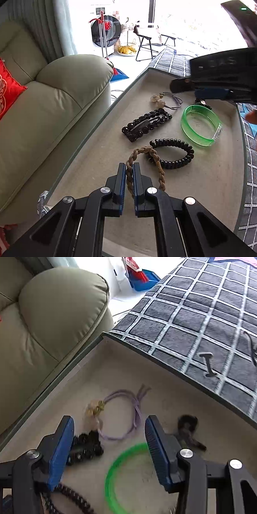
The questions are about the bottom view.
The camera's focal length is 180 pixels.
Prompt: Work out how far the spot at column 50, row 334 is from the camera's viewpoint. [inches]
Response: 14.9 in from the camera.

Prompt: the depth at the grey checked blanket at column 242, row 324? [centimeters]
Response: Looks like 18.4 cm.

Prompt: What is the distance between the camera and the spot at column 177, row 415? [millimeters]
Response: Maybe 154 mm.

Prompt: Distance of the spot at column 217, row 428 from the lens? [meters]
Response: Somewhere near 0.134 m.

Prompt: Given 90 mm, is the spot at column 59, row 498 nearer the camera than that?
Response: no

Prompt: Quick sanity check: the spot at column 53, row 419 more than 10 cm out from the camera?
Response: yes

